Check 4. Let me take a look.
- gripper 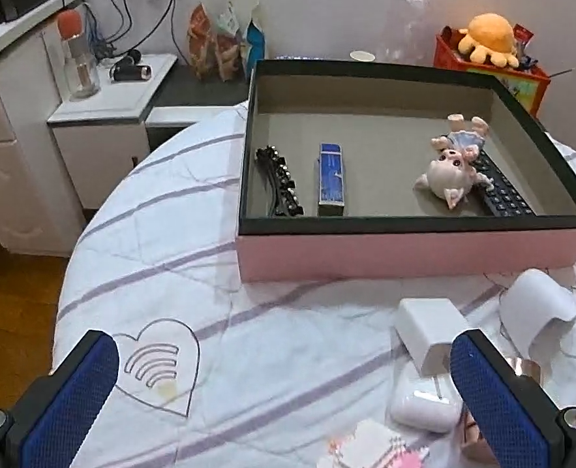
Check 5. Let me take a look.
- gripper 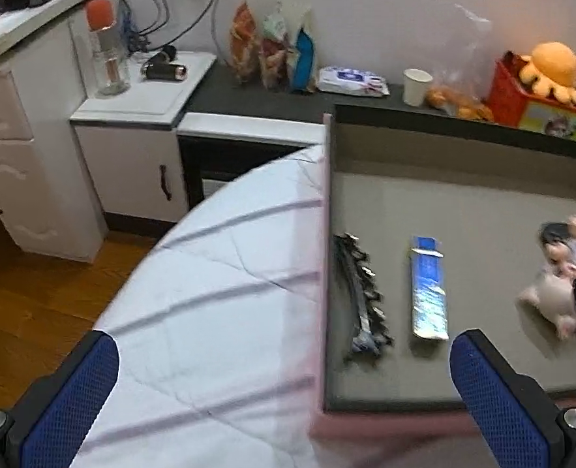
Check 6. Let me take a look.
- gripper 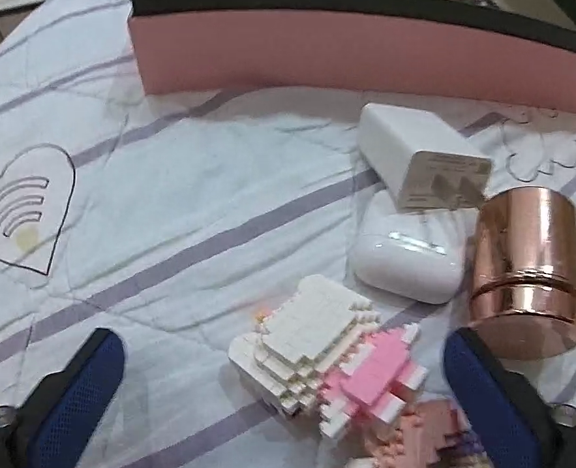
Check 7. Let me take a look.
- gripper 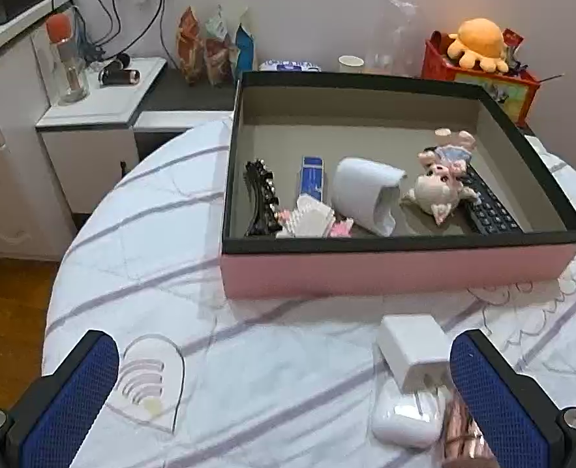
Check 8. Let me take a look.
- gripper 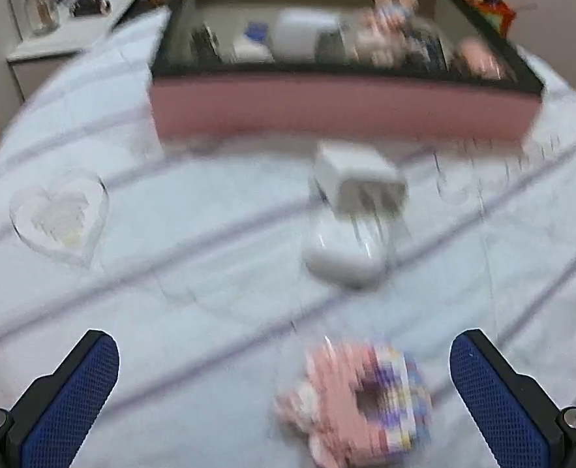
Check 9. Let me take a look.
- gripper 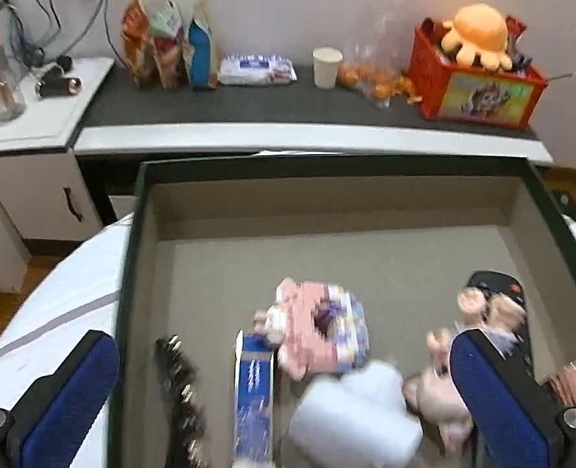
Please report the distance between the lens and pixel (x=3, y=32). 0.806m
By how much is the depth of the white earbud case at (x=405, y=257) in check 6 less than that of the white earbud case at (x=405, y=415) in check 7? 0.073m
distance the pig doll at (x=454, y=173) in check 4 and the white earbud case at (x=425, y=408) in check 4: 0.188m
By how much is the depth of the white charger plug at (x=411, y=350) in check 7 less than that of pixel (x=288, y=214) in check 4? 0.083m
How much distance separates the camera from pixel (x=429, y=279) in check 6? 0.136m
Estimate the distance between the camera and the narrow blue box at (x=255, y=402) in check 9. 0.194m
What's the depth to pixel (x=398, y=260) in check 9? 0.275m
